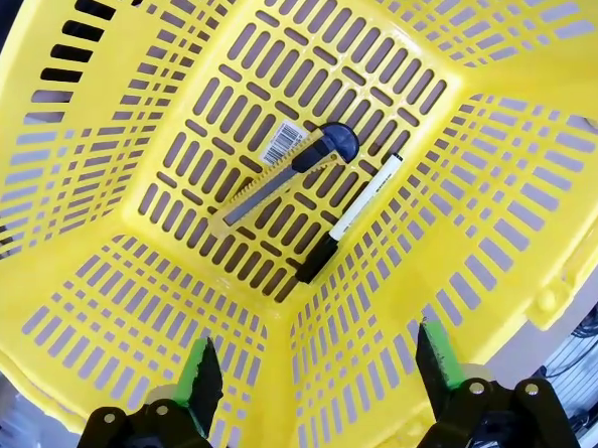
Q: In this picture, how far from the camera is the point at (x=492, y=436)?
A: 9 centimetres.
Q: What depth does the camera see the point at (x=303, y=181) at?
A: 30 centimetres.
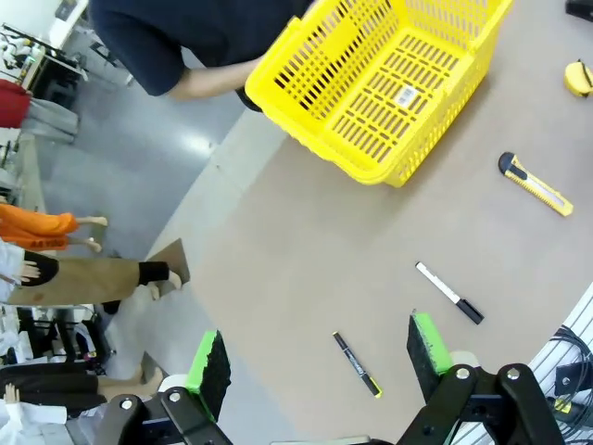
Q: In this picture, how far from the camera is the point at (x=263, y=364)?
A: 60 centimetres.
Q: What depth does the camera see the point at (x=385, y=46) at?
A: 56 centimetres.
